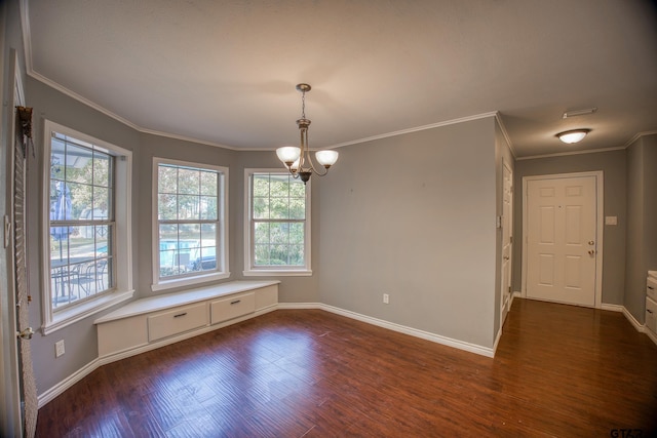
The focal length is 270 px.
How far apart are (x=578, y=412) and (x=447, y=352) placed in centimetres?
108

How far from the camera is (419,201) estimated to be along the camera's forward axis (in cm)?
327

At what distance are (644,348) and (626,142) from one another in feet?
9.11

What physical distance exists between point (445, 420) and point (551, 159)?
4694mm

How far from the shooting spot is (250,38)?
5.35 feet

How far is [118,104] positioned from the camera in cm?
256

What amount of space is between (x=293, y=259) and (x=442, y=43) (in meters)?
3.41

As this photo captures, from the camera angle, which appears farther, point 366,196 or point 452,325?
point 366,196

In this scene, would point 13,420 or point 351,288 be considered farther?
point 351,288

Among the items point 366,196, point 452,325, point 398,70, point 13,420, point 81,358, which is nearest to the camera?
point 13,420

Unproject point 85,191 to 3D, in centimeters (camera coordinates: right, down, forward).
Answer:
(-238, -27, 264)

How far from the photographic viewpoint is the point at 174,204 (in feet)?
11.8

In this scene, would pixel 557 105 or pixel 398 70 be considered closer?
pixel 398 70

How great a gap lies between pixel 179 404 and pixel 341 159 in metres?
3.30

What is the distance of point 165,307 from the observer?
3.02 metres

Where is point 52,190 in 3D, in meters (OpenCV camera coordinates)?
(-2.37, -0.25, 2.31)

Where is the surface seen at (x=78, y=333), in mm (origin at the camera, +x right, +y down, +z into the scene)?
(-2230, 1026, 2396)

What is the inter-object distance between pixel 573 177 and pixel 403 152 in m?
3.26

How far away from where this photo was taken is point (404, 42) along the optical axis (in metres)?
1.66

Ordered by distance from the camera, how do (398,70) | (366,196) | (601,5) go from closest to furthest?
(601,5), (398,70), (366,196)

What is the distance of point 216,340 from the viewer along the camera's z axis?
3180mm

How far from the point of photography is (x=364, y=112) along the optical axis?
279 centimetres

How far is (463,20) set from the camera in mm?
1479
